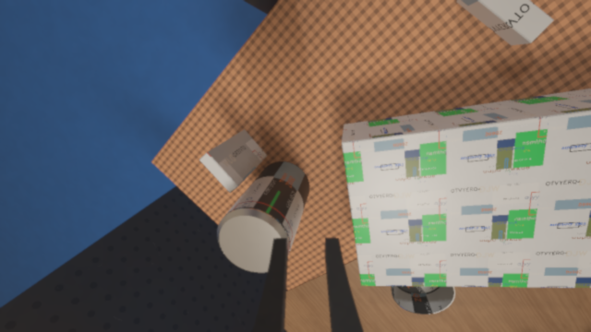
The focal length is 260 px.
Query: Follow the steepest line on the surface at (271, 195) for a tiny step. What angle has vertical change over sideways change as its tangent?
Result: Around 90°
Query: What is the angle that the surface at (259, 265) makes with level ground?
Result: Around 0°
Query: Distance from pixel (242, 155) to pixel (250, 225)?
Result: Around 9.0 cm
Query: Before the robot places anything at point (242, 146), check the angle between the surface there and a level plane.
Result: Around 90°
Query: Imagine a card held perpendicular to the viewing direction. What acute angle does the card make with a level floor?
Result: Around 24°
